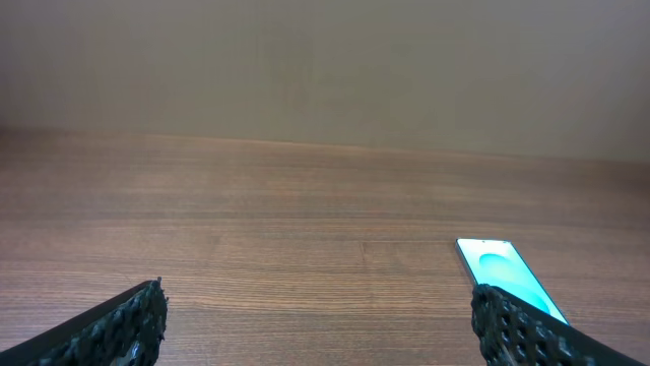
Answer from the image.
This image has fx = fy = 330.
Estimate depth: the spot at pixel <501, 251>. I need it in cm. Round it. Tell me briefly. Roughly 38 centimetres from the viewpoint.
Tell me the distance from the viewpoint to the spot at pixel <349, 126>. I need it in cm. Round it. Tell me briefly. Somewhere near 63 centimetres.
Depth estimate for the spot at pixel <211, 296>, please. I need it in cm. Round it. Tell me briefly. Depth: 31 centimetres.
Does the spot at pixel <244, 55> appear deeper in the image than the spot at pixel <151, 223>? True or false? True
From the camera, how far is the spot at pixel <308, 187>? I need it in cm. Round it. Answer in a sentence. It's roughly 49 centimetres from the lens.
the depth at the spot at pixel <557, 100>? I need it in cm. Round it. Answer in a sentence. Its depth is about 62 centimetres.
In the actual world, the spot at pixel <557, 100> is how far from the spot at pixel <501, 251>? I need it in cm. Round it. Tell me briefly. approx 40 centimetres
